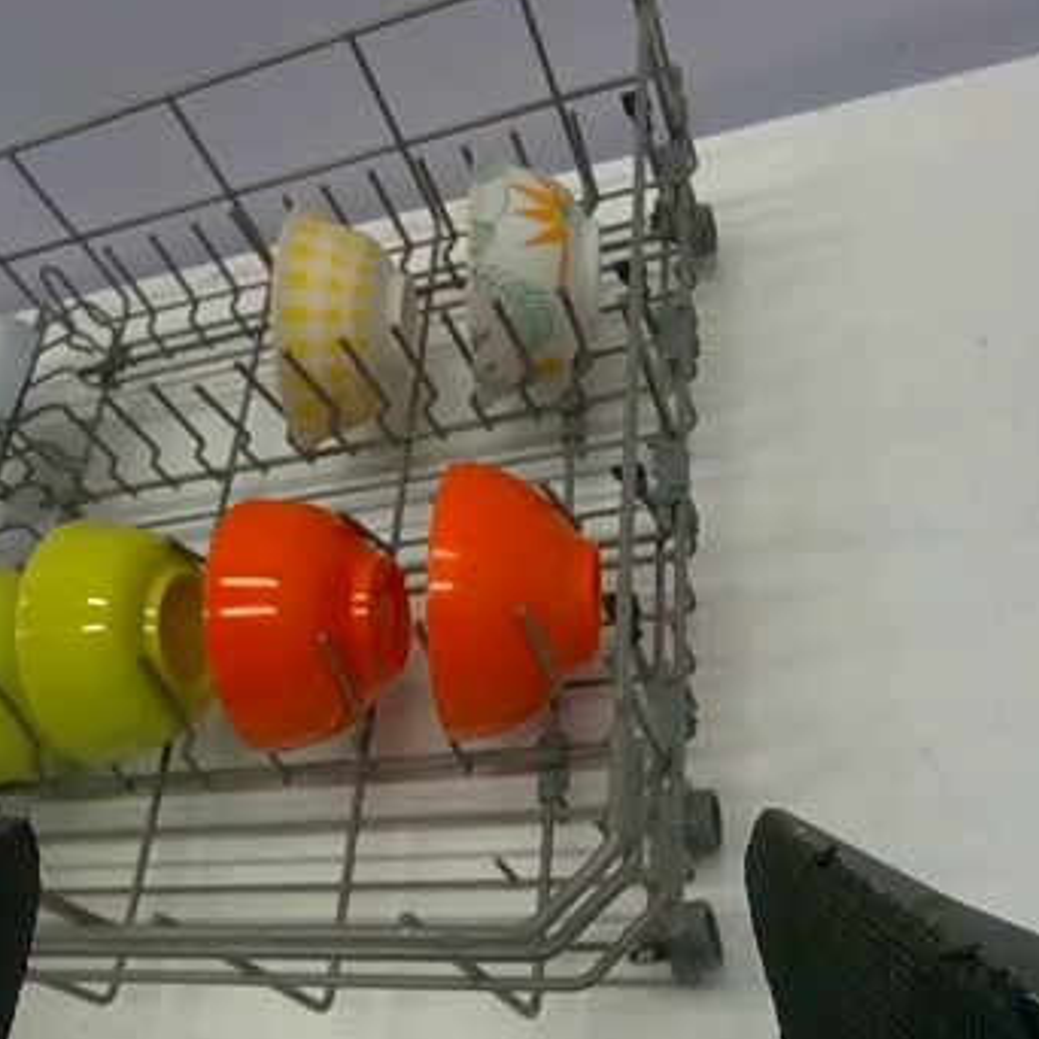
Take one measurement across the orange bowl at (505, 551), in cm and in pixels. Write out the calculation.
Physical size ≈ 9.1 cm
Opposite edges: (513, 478), (513, 724)
Apparent size = 724 − 478 = 246 px
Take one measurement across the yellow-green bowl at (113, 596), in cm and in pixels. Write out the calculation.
Physical size ≈ 10.1 cm
Opposite edges: (103, 524), (120, 758)
Apparent size = √((120 − 103)² + (758 − 524)²) = 235 px
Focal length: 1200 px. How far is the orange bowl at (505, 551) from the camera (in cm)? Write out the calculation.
Distance = focal length × physical size ÷ apparent size = 1200 × 9.1 ÷ 246 = 44.4 cm
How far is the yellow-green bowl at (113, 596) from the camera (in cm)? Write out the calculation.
Distance = focal length × physical size ÷ apparent size = 1200 × 10.1 ÷ 235 = 51.6 cm
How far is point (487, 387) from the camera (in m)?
0.540
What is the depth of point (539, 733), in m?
0.512
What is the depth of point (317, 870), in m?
0.535
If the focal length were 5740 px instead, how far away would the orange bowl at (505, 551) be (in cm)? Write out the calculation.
Distance = focal length × physical size ÷ apparent size = 5740 × 9.1 ÷ 246 = 212.3 cm
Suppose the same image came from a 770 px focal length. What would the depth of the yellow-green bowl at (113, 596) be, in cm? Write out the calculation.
Distance = focal length × physical size ÷ apparent size = 770 × 10.1 ÷ 235 = 33.1 cm
